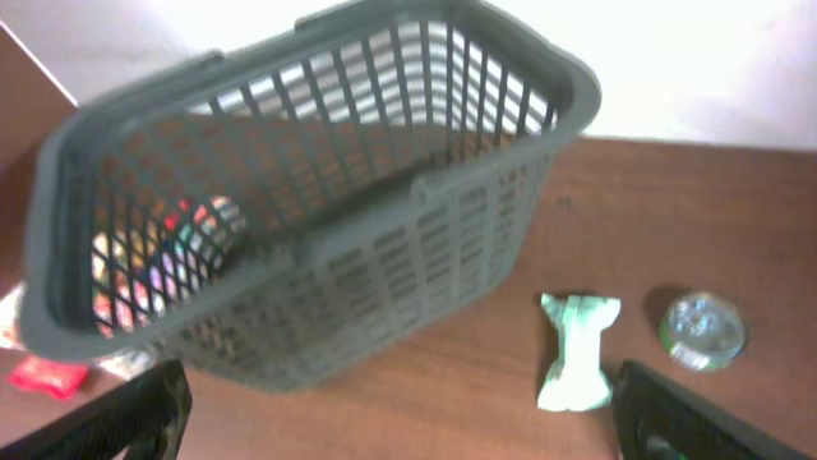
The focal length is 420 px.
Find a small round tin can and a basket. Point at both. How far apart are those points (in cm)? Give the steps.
Small round tin can: at (702, 331), depth ≈ 42.9 cm
Basket: at (287, 193), depth ≈ 58.4 cm
Gap across the image ≈ 50.2 cm
Depth gap = 58.4 − 42.9 = 15.5 cm
Straight-line distance = √(gap across the image² + depth gap²) = √(50.2² + 15.5²) = 52.5 cm
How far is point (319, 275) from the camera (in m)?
0.286
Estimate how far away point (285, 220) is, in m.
0.604
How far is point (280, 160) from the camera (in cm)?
52.9
